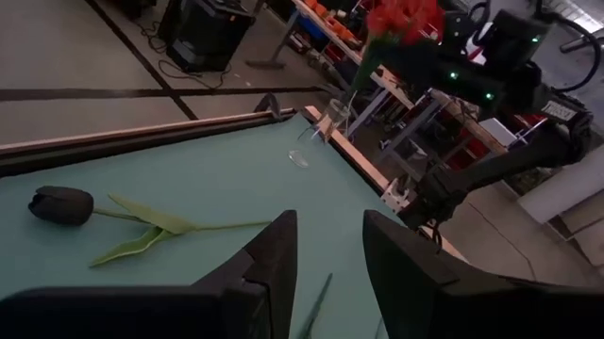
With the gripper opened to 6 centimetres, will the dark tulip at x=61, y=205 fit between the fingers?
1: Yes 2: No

1: Yes

